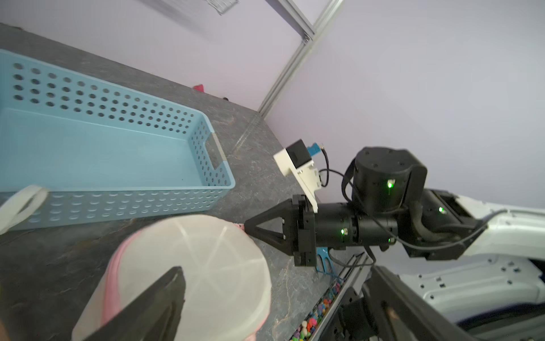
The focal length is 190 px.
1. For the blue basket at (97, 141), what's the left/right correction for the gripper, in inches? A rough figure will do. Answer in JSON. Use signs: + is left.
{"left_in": 12}
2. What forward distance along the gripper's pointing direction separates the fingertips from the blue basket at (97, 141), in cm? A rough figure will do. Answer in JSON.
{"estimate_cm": 25}
